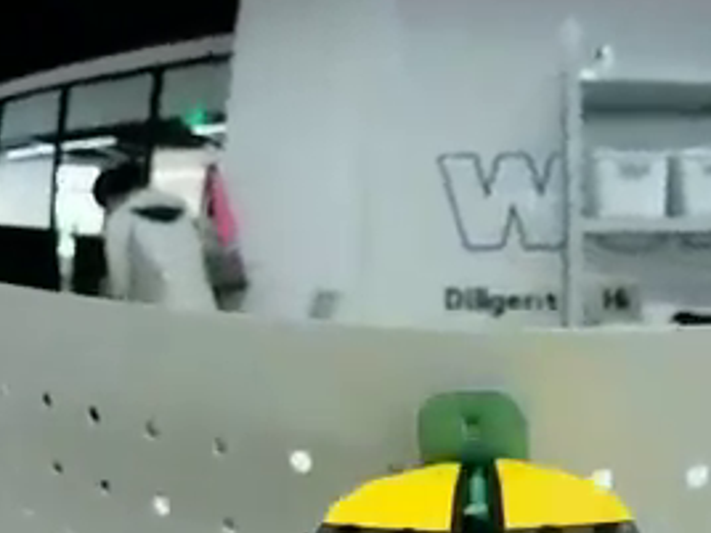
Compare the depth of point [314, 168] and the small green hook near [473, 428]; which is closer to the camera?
small green hook near [473, 428]
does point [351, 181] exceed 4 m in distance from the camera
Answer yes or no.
no
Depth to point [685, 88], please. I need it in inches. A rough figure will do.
73
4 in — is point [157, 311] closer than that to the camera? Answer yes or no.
no
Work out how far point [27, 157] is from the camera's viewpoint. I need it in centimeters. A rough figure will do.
420
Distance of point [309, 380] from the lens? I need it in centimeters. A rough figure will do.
14
